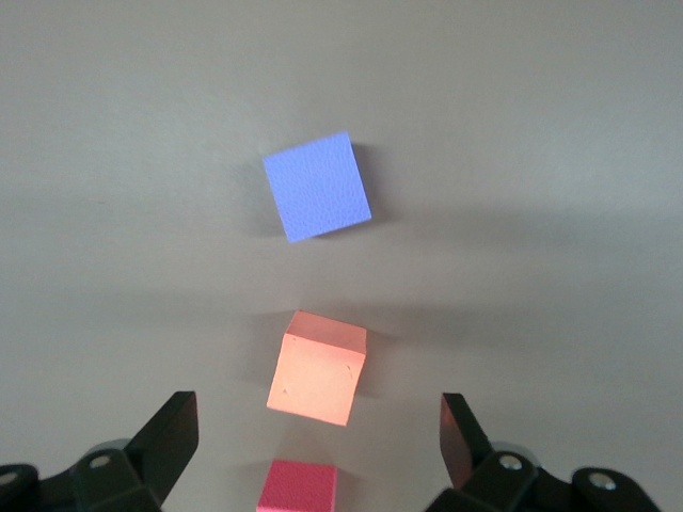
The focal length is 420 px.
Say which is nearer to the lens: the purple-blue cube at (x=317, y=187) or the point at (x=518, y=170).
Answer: The purple-blue cube at (x=317, y=187)
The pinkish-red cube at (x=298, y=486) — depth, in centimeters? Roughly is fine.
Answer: 35 centimeters
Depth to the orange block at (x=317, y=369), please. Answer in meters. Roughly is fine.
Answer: 0.30 meters
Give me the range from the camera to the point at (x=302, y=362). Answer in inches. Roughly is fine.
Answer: 12 inches
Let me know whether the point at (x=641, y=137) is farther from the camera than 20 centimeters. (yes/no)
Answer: Yes
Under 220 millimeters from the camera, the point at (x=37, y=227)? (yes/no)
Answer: No
